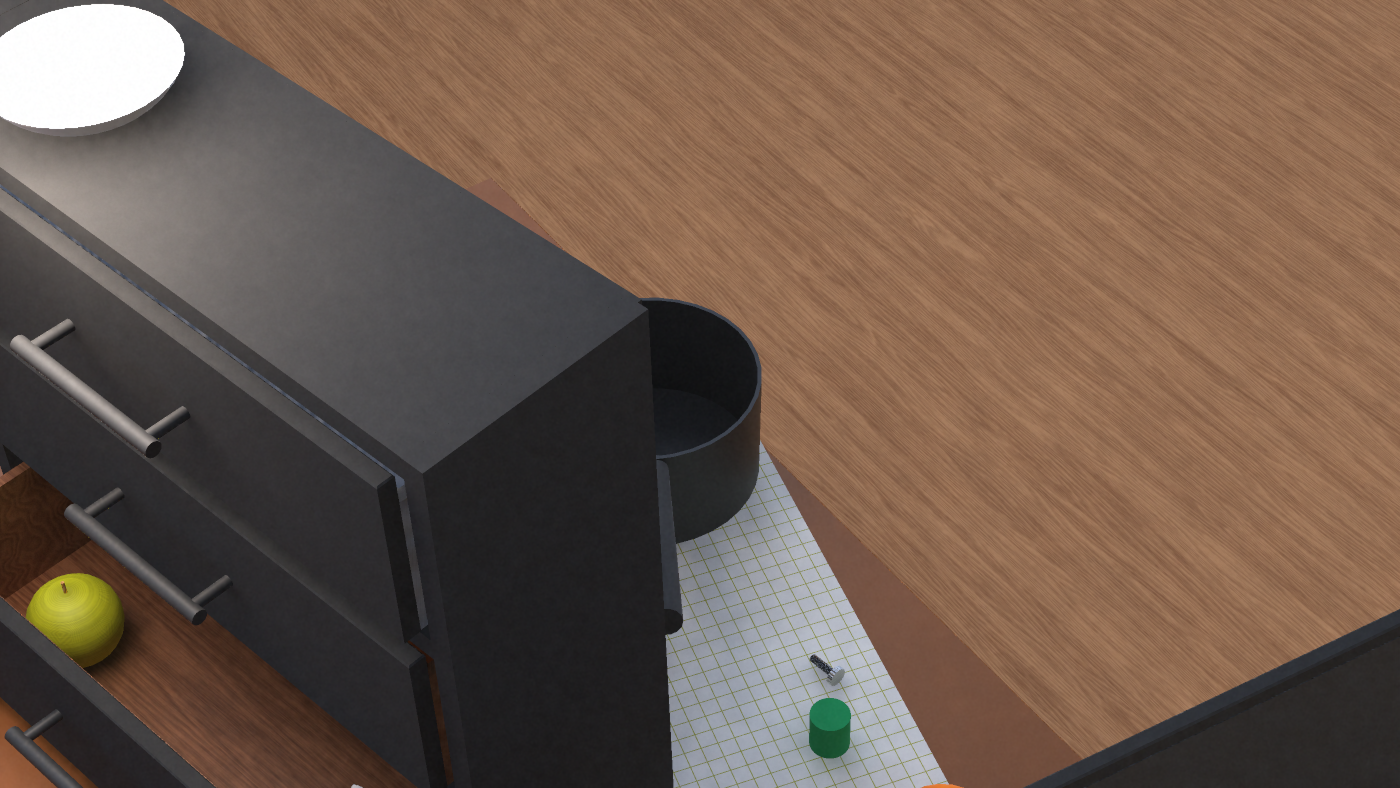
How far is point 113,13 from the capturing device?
138.0 cm

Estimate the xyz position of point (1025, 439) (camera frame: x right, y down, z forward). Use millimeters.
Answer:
(395, 55, 2797)

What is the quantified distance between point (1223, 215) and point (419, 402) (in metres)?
2.10

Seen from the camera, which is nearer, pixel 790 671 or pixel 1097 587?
pixel 790 671

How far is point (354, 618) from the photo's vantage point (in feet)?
4.21

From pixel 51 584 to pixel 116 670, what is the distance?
75mm

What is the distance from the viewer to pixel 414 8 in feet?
11.37

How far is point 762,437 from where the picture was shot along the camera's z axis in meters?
2.81

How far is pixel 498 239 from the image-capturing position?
1.26m

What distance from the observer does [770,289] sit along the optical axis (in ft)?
9.84

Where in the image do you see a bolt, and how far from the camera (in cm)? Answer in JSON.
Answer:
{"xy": [831, 672], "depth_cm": 159.1}

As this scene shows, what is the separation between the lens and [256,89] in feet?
4.47

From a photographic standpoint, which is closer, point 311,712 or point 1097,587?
point 311,712

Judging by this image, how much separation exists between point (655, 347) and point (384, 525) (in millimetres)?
622

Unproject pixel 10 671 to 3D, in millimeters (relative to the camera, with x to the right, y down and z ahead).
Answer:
(-456, 184, 1527)

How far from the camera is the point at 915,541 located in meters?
2.68

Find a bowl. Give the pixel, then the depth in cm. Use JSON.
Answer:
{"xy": [86, 69], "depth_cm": 137.3}

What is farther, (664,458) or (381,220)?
(664,458)

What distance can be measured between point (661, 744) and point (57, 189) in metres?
0.51
